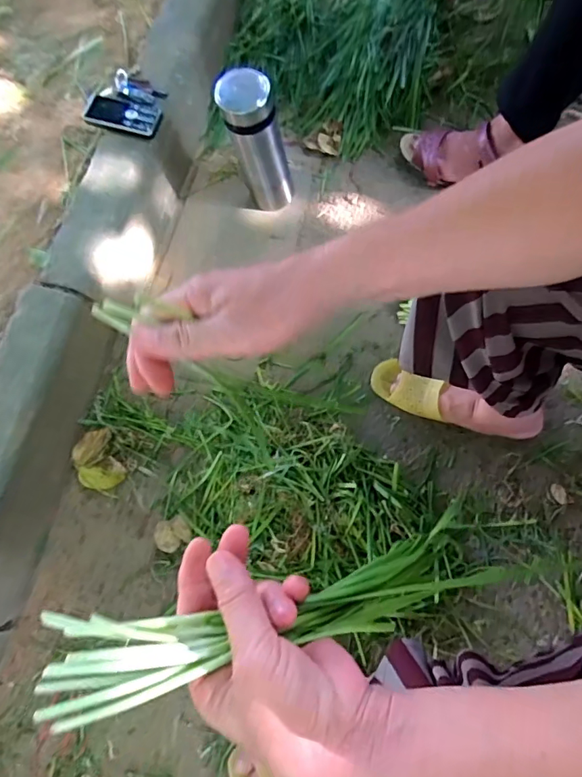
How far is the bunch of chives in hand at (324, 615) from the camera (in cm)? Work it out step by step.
Edge pixels: (32, 714), (529, 571)
True size across the line of sight ≈ 33.9 cm
Size in pixels = sqrt((529 - 32)^2 + (714 - 571)^2) = 517 px
Focal length ≈ 480 px
Distance = focal length * true size / size in pixels = 480 * 33.9 / 517 = 31.5 cm
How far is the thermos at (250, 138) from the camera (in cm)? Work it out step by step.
Edge pixels: (237, 67), (267, 211)
True size across the line of sight ≈ 25.1 cm
Size in pixels = sqrt((267 - 237)^2 + (211 - 67)^2) = 147 px
Distance = focal length * true size / size in pixels = 480 * 25.1 / 147 = 82.0 cm
